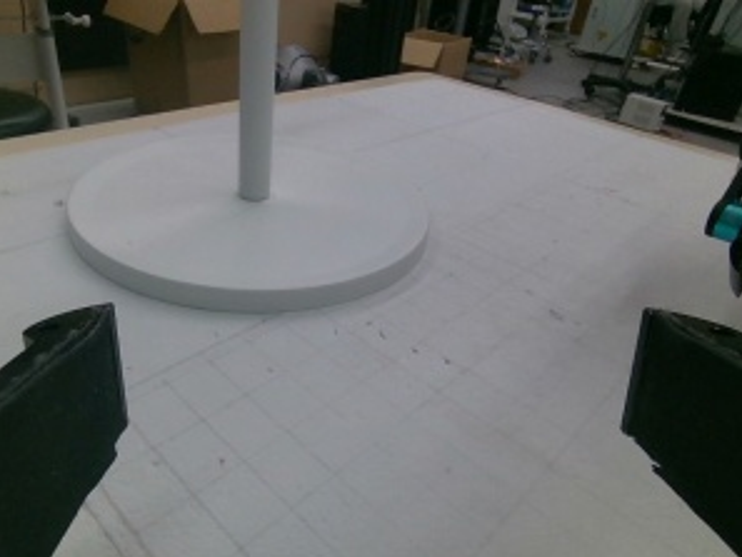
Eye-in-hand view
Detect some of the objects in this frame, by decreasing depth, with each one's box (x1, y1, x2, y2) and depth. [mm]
- brown cardboard box: [402, 30, 470, 80], 2612 mm
- brown cardboard box: [105, 0, 240, 115], 2065 mm
- white round stand: [67, 137, 427, 312], 295 mm

